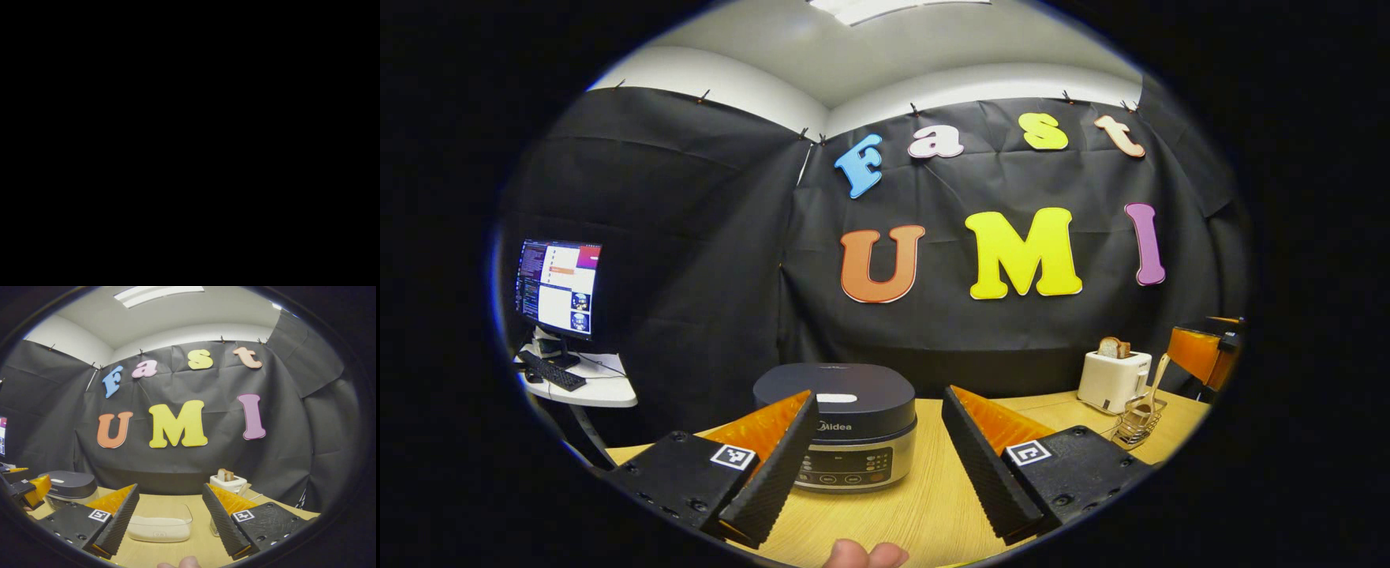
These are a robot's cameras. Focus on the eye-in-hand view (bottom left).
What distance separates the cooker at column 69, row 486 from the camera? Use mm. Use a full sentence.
Along the camera's viewing axis, the cooker at column 69, row 486 is 181 mm out.

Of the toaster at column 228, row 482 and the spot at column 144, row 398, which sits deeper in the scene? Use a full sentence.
As for the toaster at column 228, row 482 and the spot at column 144, row 398, the farther away is the spot at column 144, row 398.

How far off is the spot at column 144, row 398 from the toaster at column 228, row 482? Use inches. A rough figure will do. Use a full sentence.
The vector from the toaster at column 228, row 482 to the spot at column 144, row 398 has a length of 32 in.

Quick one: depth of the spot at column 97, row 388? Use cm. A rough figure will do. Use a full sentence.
From the lens, the spot at column 97, row 388 is about 104 cm away.

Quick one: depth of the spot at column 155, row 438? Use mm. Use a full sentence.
The range from the camera to the spot at column 155, row 438 is 776 mm.

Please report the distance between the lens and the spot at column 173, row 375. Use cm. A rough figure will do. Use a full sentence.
The distance between the lens and the spot at column 173, row 375 is 92 cm.

